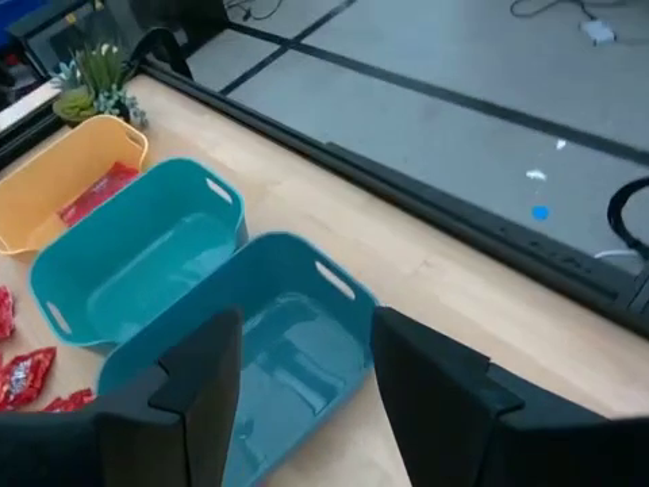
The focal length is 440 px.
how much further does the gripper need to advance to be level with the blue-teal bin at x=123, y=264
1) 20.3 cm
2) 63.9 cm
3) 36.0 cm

3) 36.0 cm

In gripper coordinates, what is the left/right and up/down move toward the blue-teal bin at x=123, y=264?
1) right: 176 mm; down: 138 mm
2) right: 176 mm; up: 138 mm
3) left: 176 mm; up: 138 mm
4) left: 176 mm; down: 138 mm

4) left: 176 mm; down: 138 mm

